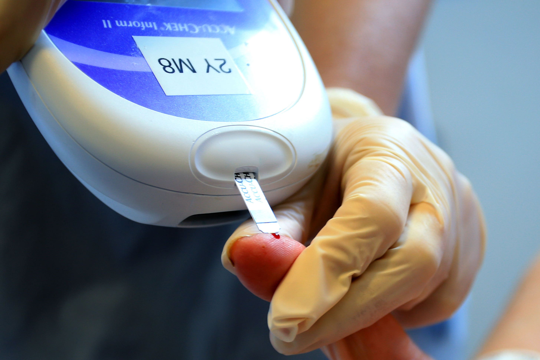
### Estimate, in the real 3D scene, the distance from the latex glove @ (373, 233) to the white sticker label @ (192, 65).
~0.074 meters.

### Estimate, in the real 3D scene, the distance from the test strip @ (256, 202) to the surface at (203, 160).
~0.019 meters.

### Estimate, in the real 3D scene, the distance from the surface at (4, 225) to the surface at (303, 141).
~0.095 meters.

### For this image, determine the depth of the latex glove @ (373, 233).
~0.173 meters.

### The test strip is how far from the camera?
~0.179 meters.

